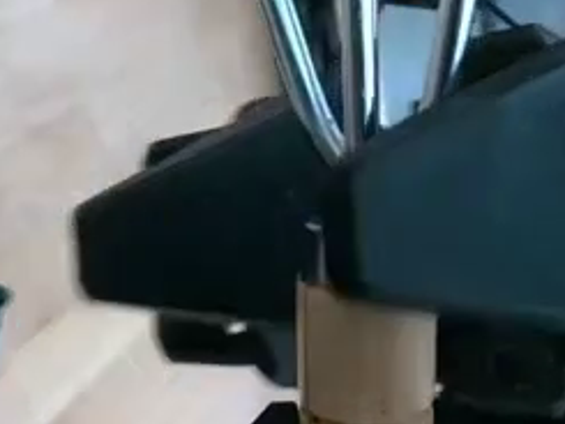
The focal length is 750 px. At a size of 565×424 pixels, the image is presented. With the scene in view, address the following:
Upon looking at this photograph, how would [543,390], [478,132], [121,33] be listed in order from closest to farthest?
[478,132], [543,390], [121,33]

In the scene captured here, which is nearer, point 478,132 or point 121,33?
point 478,132

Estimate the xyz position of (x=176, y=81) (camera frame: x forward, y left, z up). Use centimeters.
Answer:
(45.3, 6.3, 7.6)

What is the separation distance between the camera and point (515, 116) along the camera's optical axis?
82 mm

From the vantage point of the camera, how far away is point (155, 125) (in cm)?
43.9

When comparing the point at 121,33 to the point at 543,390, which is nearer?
the point at 543,390

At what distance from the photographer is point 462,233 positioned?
0.259 ft

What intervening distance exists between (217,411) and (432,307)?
0.462 m

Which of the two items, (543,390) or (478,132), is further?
(543,390)

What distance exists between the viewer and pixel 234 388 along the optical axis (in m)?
0.533

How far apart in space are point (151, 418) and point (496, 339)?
35.4 centimetres

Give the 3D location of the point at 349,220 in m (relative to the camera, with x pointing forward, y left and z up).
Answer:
(0.075, -0.007, -0.001)

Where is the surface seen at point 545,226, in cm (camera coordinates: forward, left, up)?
(8.4, -3.0, -0.2)

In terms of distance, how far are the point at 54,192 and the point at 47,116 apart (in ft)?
0.122

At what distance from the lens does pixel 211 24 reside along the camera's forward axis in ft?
1.570

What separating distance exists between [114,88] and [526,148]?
13.79 inches

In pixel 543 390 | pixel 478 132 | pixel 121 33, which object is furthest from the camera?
pixel 121 33

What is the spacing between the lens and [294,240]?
0.358 feet

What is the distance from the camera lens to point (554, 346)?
0.134 meters

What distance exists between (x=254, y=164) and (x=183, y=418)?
1.327 ft

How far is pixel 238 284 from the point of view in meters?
0.110

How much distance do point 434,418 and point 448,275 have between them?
2.5 centimetres

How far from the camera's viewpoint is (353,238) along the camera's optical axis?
74 millimetres
